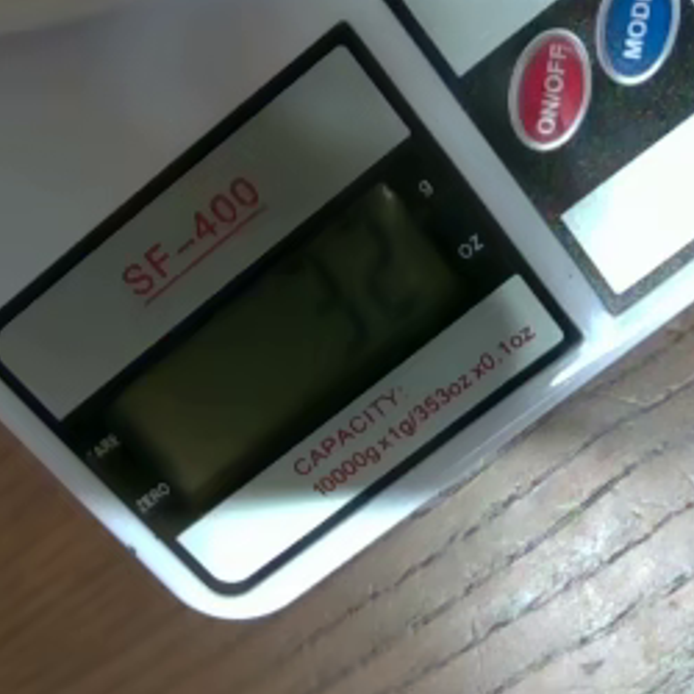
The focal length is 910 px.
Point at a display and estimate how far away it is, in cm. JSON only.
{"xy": [362, 292], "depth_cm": 12.8}
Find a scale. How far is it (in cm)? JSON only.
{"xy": [270, 217], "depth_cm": 12.4}
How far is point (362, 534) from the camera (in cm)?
14.0
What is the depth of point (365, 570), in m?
0.157
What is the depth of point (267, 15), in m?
0.117
